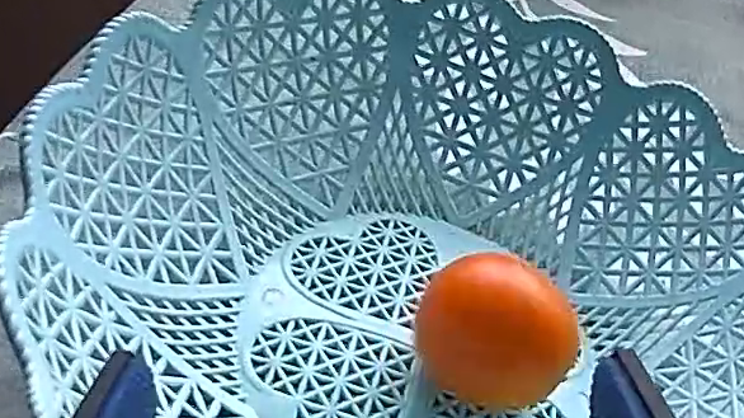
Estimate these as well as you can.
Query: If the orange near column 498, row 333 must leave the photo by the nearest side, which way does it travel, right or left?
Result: right
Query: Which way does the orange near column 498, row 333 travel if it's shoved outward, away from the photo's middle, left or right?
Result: right
